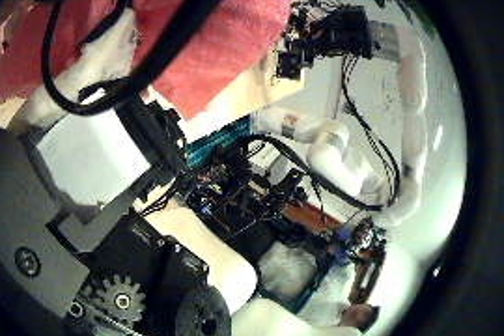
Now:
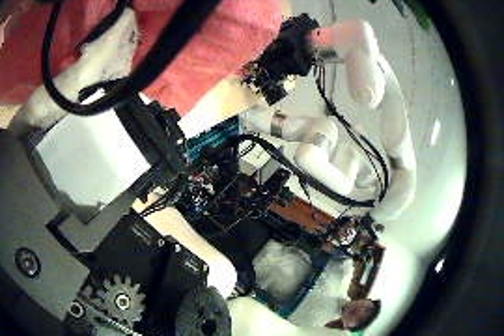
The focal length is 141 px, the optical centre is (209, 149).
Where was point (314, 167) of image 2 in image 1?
[327, 167]
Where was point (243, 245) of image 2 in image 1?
[249, 246]
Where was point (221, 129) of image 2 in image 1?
[231, 129]
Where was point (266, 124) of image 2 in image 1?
[277, 124]
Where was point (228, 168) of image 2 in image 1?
[238, 169]
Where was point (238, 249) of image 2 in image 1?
[244, 250]
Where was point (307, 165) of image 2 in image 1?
[319, 165]
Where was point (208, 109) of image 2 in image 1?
[220, 107]
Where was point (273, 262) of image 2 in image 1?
[278, 264]
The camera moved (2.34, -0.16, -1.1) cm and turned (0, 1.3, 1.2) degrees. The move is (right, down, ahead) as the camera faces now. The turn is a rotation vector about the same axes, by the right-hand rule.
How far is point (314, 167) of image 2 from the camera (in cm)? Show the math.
In image 1: (327, 167)
Lens distortion: too large to triangulate
Estimated depth ≈ 30.7 cm
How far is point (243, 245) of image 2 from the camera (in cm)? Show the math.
In image 1: (249, 246)
Lens distortion: too large to triangulate
Estimated depth ≈ 56.8 cm
